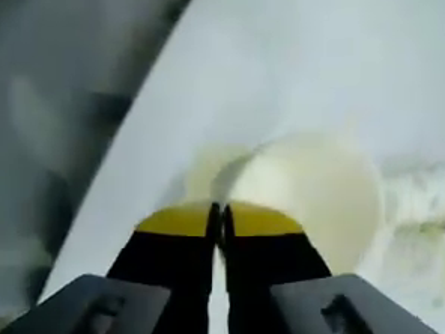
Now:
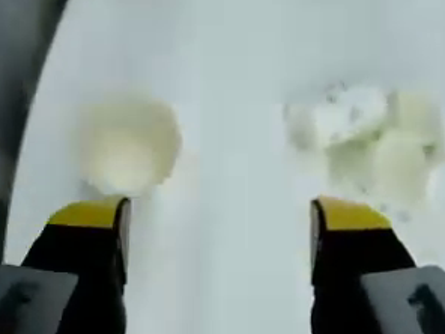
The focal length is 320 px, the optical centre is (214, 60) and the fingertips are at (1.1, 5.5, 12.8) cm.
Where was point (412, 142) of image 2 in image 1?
out of view
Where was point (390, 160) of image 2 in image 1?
out of view
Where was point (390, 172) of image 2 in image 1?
out of view
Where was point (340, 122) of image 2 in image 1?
[420, 206]
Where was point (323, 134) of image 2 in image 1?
[401, 213]
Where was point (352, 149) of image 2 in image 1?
[421, 234]
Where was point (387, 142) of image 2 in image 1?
out of view
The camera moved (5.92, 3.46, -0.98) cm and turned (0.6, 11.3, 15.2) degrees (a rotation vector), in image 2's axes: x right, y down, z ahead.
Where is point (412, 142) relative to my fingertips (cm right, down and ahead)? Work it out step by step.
In image 1: out of view, so can't triangulate
Depth by eye ≈ 25.7 cm
Right of the camera ≈ 18.9 cm
Down from the camera ≈ 7.8 cm
From the fingertips = (right, down, depth) - fingertips = (18.9, 7.8, 25.7) - (1.1, 5.5, 12.8) = (17.8, 2.3, 12.9) cm
Between the fingers? no
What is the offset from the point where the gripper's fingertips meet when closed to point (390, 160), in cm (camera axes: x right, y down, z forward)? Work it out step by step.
In image 1: out of view, so can't triangulate
Depth by eye ≈ 24.3 cm
Right of the camera ≈ 15.5 cm
Down from the camera ≈ 8.8 cm
From the fingertips = (right, down, depth) - fingertips = (15.5, 8.8, 24.3) - (1.1, 5.5, 12.8) = (14.4, 3.3, 11.5) cm
Between the fingers? no
